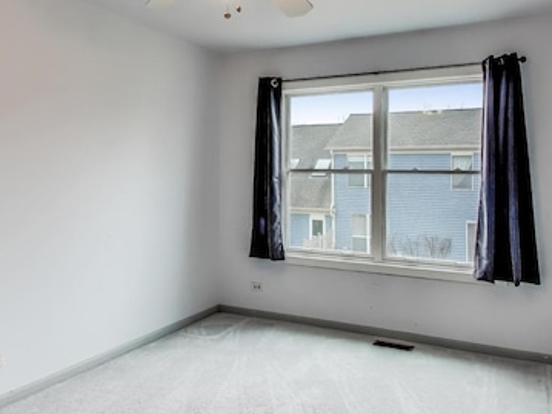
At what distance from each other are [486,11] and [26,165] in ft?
10.7

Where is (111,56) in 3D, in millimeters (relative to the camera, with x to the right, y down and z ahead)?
(-1203, -1102, 3530)

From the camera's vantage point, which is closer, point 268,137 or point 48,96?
point 48,96

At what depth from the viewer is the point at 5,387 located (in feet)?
9.51

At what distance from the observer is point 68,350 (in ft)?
10.8

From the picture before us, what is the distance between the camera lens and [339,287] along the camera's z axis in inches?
171

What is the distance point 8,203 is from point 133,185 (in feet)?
3.39

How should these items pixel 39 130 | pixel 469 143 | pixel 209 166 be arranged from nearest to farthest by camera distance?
1. pixel 39 130
2. pixel 469 143
3. pixel 209 166

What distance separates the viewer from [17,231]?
2.94 m

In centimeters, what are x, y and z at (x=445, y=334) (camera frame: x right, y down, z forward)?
(137, 103, 391)

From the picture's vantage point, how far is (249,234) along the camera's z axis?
471 cm

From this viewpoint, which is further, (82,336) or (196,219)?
(196,219)

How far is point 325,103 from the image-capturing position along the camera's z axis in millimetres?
4474

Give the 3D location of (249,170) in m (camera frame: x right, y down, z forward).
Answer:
(-0.25, -0.36, 4.68)

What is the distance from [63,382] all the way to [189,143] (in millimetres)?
2198

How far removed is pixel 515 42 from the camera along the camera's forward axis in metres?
3.59

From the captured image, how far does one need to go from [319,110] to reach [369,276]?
1.59m

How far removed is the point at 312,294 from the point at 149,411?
1.99m

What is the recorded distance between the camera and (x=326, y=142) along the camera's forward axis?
447 cm

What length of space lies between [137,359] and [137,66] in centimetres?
223

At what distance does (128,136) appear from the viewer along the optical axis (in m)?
3.72

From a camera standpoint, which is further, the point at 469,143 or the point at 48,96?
the point at 469,143

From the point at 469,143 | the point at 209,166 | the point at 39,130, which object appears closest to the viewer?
the point at 39,130
